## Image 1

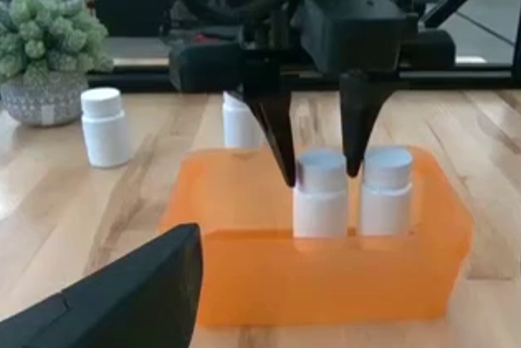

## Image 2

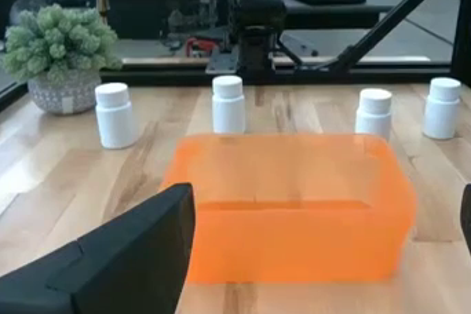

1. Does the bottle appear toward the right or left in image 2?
left
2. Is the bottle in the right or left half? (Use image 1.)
left
